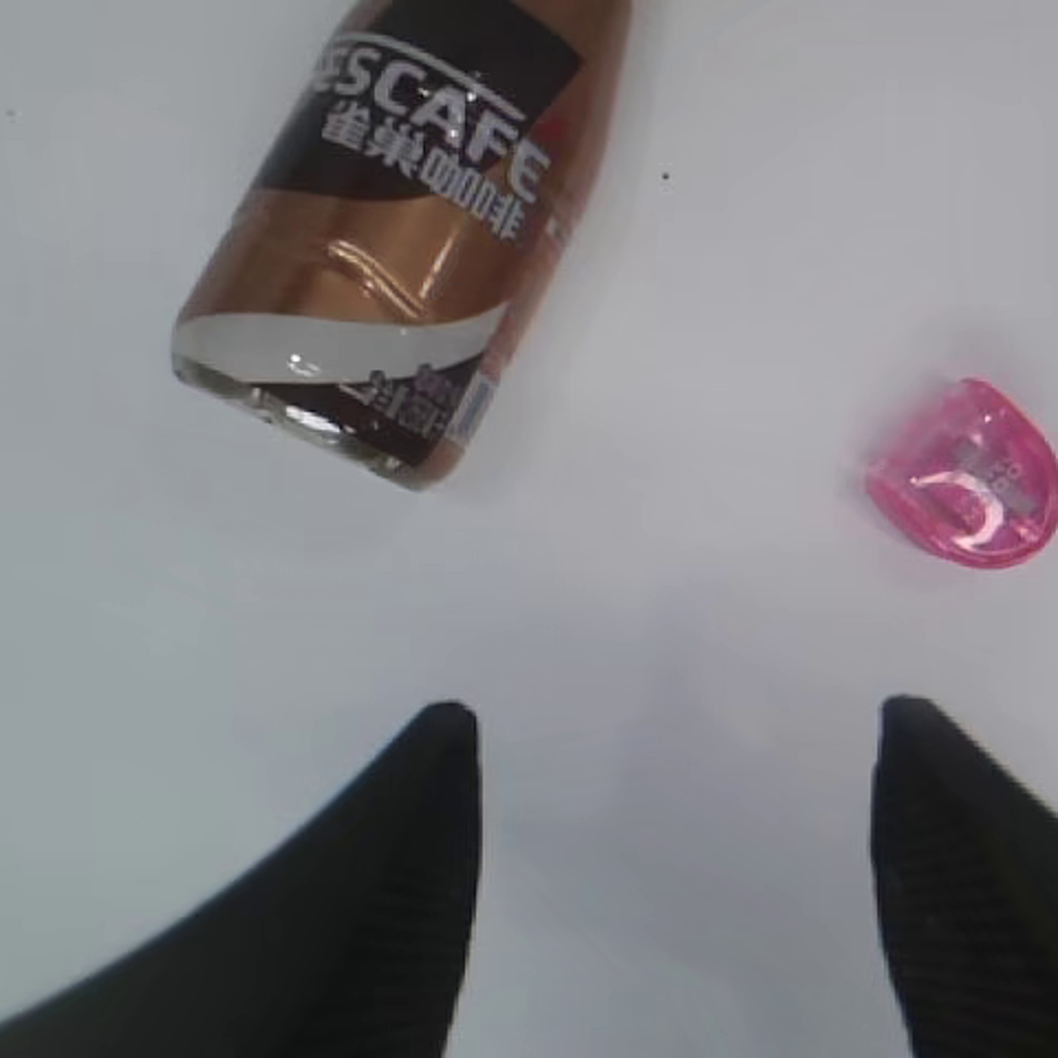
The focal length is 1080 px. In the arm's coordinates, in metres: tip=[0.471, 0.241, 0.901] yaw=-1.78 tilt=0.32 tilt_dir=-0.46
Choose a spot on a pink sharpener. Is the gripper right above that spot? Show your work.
Pink sharpener: pixel (968, 479)
Going straight down, the gripper lands at: (624, 593)
Offset right in the image: about 0.078 m
Offset up in the image: about 0.029 m
Image right, in the arm's axes = (cos(yaw), sin(yaw)) = (cos(-1.78), sin(-1.78)) = (-0.208, -0.978)
Image up, in the arm's axes = (-sin(yaw), cos(yaw)) = (0.978, -0.208)
Move = offset right * image right + offset up * image up = 0.078 * (-0.208, -0.978) + 0.029 * (0.978, -0.208) = (0.012, -0.082) m
Target = tip + move = (0.471, 0.241) + (0.012, -0.082) = (0.483, 0.159) m
Length of the move = sqrt(0.012^2 + (-0.082)^2) = 0.083 m
Lined up (within 0.02 m)? 0.083 >= 0.02, so no
